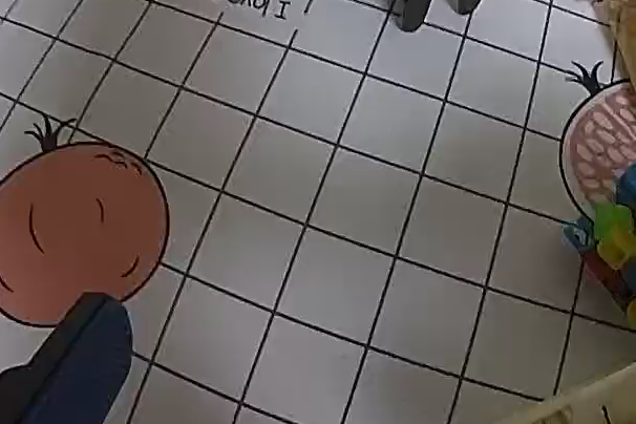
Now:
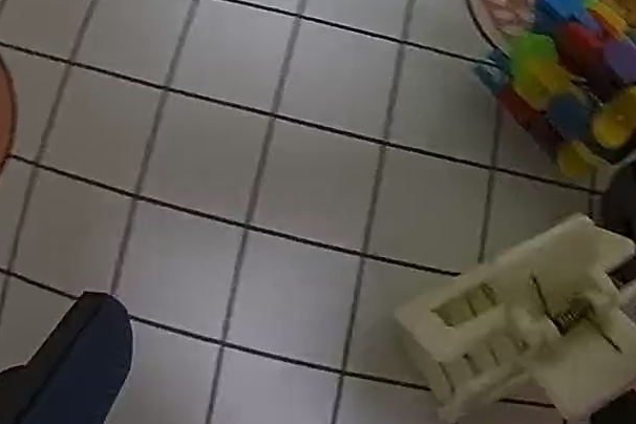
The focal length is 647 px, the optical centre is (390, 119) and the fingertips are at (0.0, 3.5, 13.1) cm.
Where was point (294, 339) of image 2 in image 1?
out of view
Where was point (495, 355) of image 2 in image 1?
out of view
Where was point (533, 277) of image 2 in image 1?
[603, 408]
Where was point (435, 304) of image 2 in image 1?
out of view
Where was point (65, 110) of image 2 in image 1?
[214, 232]
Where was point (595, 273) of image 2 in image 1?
out of view
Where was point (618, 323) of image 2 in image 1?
out of view
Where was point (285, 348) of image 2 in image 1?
out of view
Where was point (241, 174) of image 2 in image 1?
[365, 303]
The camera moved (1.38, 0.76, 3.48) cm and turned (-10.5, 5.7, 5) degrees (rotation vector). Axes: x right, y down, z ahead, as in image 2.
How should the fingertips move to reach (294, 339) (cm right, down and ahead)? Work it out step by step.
Same point in image 1: out of view, so can't triangulate
Depth ≈ 14.5 cm
Right of the camera ≈ -2.3 cm
Down from the camera ≈ 5.2 cm
Offset = (right, down, depth) - fingertips = (-2.3, 5.2, 14.5) - (0.0, 3.5, 13.1) = (-2.3, 1.7, 1.4) cm
If I closed now, would that point be between the fingertips? no
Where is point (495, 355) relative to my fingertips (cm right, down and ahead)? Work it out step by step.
Same point in image 1: out of view, so can't triangulate
Depth ≈ 11.8 cm
Right of the camera ≈ 2.0 cm
Down from the camera ≈ 4.6 cm
Offset = (right, down, depth) - fingertips = (2.0, 4.6, 11.8) - (0.0, 3.5, 13.1) = (2.0, 1.1, -1.3) cm
If I closed now, would that point be between the fingertips? maybe
